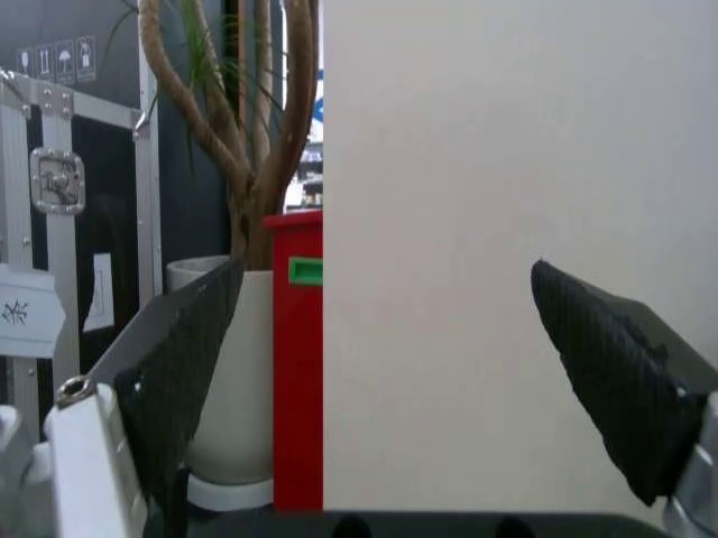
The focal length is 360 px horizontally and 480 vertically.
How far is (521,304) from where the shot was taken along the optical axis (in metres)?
0.456

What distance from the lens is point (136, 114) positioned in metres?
0.713

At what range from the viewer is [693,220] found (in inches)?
15.63

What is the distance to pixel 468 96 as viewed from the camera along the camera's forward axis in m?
0.461

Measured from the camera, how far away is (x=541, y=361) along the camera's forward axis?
45.2 cm

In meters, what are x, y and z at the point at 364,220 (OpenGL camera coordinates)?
(0.010, 0.057, -0.512)

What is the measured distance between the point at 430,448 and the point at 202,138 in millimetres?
732

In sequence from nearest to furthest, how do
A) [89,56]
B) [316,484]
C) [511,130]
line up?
[511,130] → [316,484] → [89,56]

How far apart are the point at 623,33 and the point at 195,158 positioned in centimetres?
106.0

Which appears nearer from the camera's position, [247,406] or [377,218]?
[377,218]

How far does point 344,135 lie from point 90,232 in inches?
19.52

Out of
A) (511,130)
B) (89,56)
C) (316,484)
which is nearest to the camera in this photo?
(511,130)

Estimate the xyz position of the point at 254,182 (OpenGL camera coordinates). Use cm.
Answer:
(-26.2, 17.6, -92.1)

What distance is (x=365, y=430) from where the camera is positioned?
20.86 inches

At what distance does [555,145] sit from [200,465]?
2.833ft

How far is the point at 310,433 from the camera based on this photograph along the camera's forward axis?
0.694 meters

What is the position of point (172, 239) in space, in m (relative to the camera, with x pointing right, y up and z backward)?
(-0.538, 0.076, -1.046)

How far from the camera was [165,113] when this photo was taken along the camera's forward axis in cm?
101.3

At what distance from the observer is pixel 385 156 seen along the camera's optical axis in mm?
497

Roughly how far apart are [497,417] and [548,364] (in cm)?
8.1

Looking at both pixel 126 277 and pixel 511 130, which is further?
pixel 126 277

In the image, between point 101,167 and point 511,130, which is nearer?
point 511,130

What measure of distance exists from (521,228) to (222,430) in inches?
27.26
